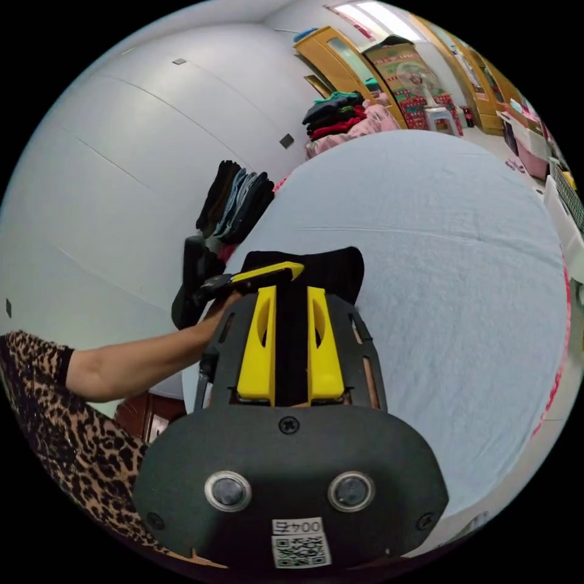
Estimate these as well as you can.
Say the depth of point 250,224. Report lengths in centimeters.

Roughly 62.3 centimetres.

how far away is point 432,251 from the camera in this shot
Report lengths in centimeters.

Roughly 17.1 centimetres.

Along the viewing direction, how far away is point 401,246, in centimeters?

Roughly 20.6 centimetres.

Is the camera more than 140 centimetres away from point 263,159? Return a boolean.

False

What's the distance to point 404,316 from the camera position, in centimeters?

Roughly 17.2 centimetres.

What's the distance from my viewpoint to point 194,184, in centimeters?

Roughly 69.4 centimetres.

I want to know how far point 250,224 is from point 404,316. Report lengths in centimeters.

Roughly 62.6 centimetres.

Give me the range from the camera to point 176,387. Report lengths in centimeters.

Roughly 72.8 centimetres.

